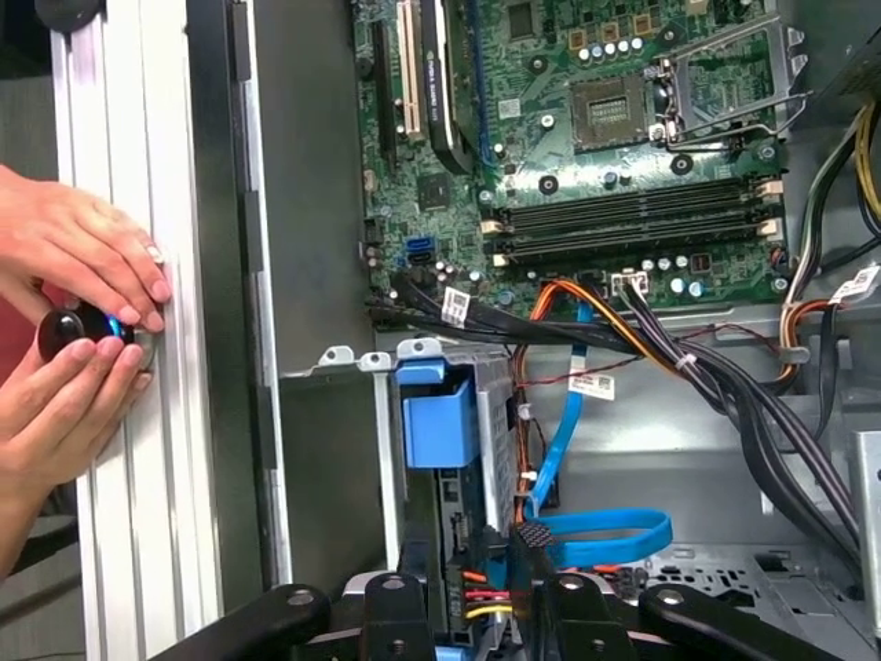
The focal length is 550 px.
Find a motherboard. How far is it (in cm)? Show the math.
Pixel: (585, 141)
Endpoints: (364, 157), (783, 153)
Size in pixels = √((783 - 364)² + (157 - 153)²) = 419 px
True size ≈ 24.8 cm
Depth = focal length · true size / size in pixels = 550 · 24.8 / 419 = 32.6 cm
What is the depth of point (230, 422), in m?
0.208
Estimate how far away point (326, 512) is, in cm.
27.7
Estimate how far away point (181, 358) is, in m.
0.428
